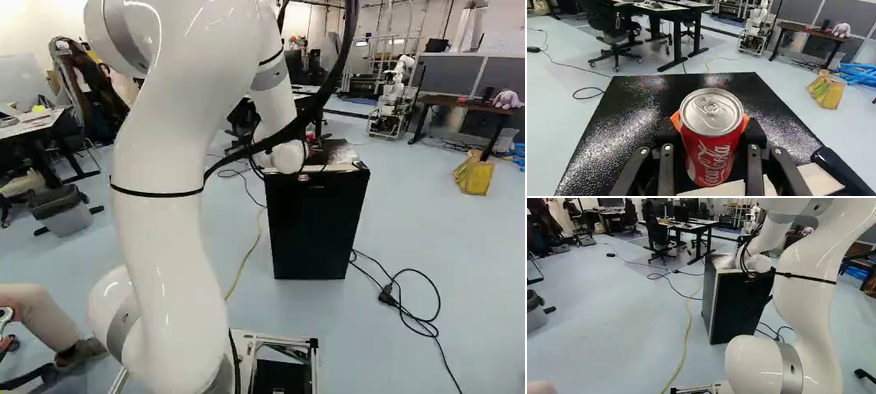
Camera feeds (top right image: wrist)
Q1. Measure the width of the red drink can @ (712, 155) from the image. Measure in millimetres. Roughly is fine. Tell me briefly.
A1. Best guess: 50 millimeters.

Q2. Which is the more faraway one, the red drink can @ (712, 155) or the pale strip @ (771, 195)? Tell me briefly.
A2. That's the pale strip.

